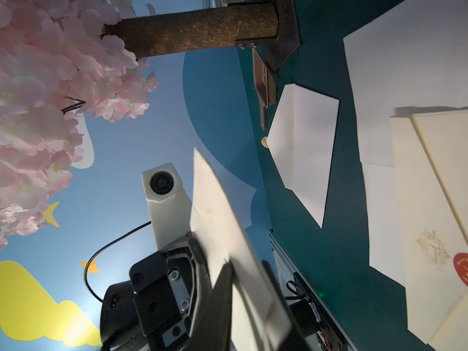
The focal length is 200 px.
If the gripper's fingertips are the origin and the axes are the camera's (x right, y down, z forward), what are the cream envelope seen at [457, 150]'s coordinates in cm?
Answer:
(15.3, -5.9, 4.6)
